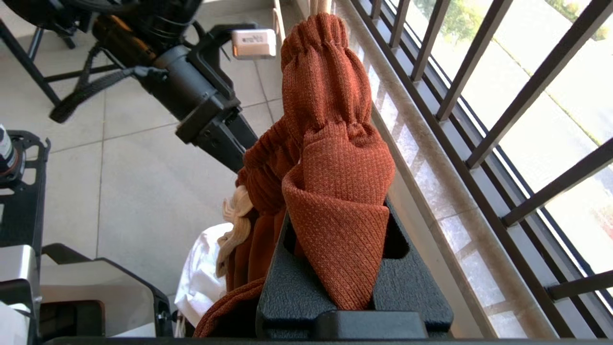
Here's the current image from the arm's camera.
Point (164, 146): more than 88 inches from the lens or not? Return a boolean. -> False
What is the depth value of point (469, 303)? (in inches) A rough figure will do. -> 23 inches
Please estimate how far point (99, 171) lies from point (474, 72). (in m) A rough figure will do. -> 1.15 metres
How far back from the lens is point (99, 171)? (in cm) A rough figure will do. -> 107 centimetres
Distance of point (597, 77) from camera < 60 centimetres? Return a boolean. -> True
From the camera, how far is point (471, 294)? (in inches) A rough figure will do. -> 22 inches
